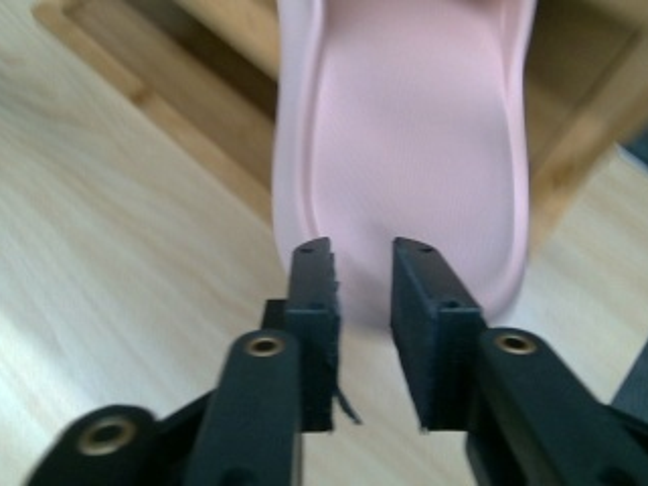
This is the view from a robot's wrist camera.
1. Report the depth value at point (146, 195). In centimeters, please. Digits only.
37.4
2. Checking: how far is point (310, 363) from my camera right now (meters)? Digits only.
0.079
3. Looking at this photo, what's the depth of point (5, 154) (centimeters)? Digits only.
37.5
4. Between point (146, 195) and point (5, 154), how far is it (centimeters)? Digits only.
12.8
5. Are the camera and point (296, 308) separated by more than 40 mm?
yes
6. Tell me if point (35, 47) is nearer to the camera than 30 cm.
no
